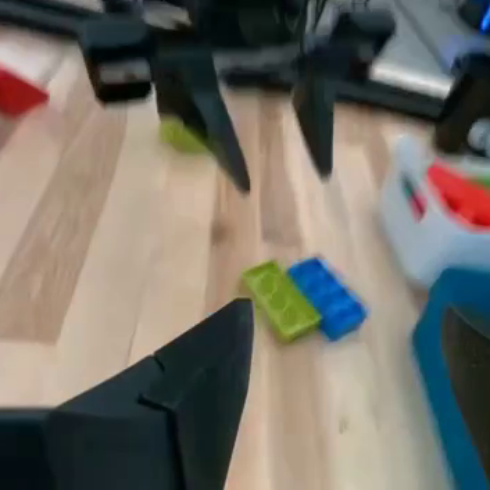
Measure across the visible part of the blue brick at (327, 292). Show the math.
Real span ≈ 6.6 cm
Edges: (308, 259), (350, 331)
Span in the image = √((350 - 308)² + (331 - 259)²) = 83 px
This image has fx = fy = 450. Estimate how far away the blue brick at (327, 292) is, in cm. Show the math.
Depth = focal length · real span / span in the image = 450 · 6.6 / 83 = 35.8 cm
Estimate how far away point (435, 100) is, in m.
0.683
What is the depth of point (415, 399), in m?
0.324
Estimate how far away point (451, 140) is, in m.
0.580
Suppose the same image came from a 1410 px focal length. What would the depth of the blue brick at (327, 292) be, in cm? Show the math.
Depth = focal length · real span / span in the image = 1410 · 6.6 / 83 = 112.1 cm
